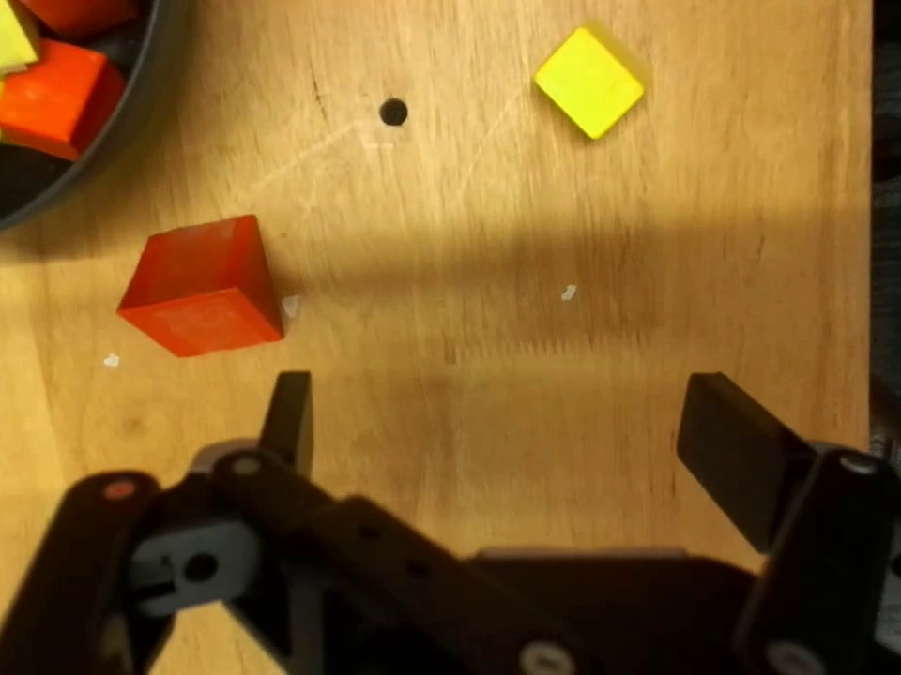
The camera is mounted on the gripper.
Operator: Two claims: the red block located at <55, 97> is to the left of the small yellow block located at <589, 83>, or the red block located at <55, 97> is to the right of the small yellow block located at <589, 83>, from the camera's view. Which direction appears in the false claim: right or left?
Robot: Right
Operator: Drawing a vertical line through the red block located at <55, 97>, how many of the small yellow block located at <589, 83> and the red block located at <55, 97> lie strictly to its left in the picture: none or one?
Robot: None
